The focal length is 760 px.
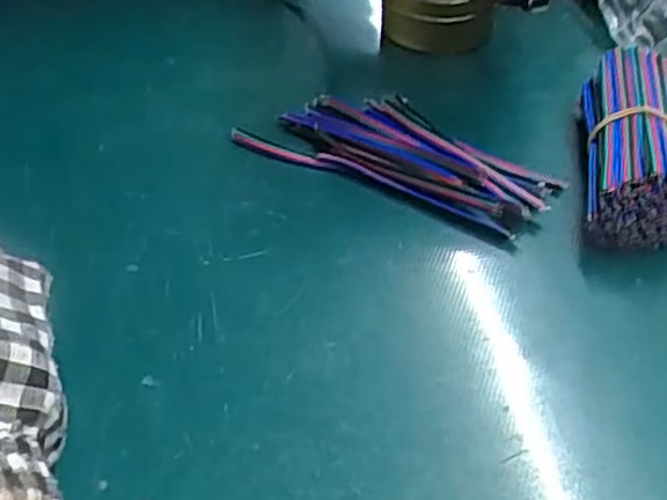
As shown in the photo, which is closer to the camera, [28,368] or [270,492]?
[28,368]

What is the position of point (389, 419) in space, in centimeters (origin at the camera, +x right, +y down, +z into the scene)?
(1.9, 5.7, 25.5)

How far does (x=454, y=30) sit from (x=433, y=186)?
11.8 cm

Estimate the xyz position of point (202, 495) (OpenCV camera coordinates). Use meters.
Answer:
(-0.041, 0.077, 0.239)

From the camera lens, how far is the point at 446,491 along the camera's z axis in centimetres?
23.6

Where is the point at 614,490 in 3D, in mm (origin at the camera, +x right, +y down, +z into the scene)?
(87, 75, 235)

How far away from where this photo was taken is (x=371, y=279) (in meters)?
0.301

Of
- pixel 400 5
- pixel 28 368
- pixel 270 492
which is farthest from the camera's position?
pixel 400 5

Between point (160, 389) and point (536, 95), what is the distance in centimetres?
23.9

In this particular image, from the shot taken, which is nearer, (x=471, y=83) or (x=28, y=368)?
(x=28, y=368)

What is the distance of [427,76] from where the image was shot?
0.417m

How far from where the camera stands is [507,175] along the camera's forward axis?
322mm

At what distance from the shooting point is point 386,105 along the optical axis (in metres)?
0.358

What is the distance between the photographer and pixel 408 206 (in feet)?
1.068

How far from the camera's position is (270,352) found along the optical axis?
27.8cm

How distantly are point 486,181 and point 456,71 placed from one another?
115 mm

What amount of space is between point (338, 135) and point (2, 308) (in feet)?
0.593

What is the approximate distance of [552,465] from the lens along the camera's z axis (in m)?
0.242

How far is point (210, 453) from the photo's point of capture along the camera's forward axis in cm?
24.9

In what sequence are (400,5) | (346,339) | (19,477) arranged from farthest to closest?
1. (400,5)
2. (346,339)
3. (19,477)

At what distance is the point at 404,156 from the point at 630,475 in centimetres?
16.1

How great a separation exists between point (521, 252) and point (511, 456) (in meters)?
0.095

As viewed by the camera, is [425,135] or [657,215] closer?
[657,215]
